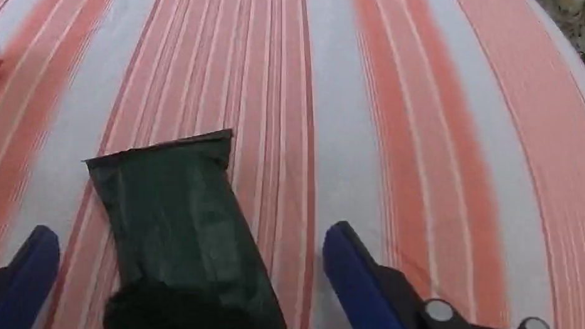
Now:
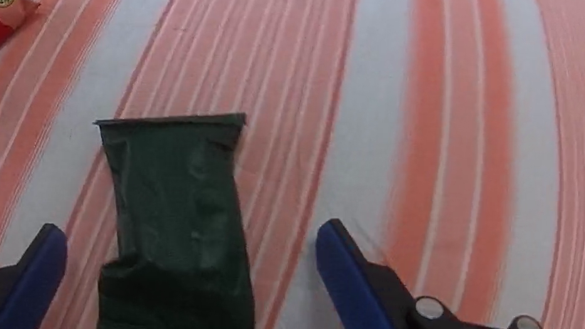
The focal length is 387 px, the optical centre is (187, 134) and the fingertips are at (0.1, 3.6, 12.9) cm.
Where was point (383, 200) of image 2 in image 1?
[376, 207]
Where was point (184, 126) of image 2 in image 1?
[174, 148]
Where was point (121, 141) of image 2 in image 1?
[111, 174]
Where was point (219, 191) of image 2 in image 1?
[221, 201]
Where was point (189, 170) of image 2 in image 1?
[186, 186]
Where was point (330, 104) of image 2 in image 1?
[307, 130]
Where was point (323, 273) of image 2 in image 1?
[333, 281]
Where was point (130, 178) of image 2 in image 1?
[126, 205]
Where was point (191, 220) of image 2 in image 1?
[197, 233]
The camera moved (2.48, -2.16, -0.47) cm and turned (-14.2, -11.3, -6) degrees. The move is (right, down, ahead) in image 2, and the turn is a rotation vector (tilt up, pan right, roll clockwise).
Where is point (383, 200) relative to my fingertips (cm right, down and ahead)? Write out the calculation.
Same point in image 1: (376, 207)
Lens distortion: large, but it has little effect on this depth
Without the rotation = (376, 207) rotated by (14.2, 11.3, 6) degrees = (471, 139)
Parallax in x = 471 - 383 = 88 px
Pixels from centre = 471 - 187 = 284 px
Depth = (focal length * move right - pixels from centre * move ahead) / parallax = (387 * 2.48 - 284 * (-0.47)) / 88 = (959.76 - (-133.48)) / 88 = 1093.24 / 88 = 12.4 cm
Right of the camera ~ 7.0 cm
Down from the camera ~ 2.3 cm
From the fingertips = (right, down, depth) - fingertips = (7.0, 2.3, 12.4) - (0.1, 3.6, 12.9) = (6.9, -1.3, -0.5) cm
Between the fingers? no
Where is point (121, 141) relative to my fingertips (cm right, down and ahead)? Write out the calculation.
Same point in image 1: (111, 174)
Lens distortion: small
Without the rotation = (111, 174) rotated by (14.2, 11.3, 6) degrees = (190, 73)
Parallax in x = 190 - 121 = 69 px
Pixels from centre = 190 - 187 = 3 px
Depth = (focal length * move right - pixels from centre * move ahead) / parallax = (387 * 2.48 - 3 * (-0.47)) / 69 = (959.76 - (-1.41)) / 69 = 961.17 / 69 = 13.9 cm
Right of the camera = (x - centre x) * depth / focal length = (121 - 187) * 13.9 / 387 = -2.4 cm
Down from the camera = (y - centre y) * depth / focal length = (141 - 134) * 13.9 / 387 = 0.3 cm
From the fingertips = (right, down, depth) - fingertips = (-2.4, 0.3, 13.9) - (0.1, 3.6, 12.9) = (-2.5, -3.3, 1.0) cm
Between the fingers? no
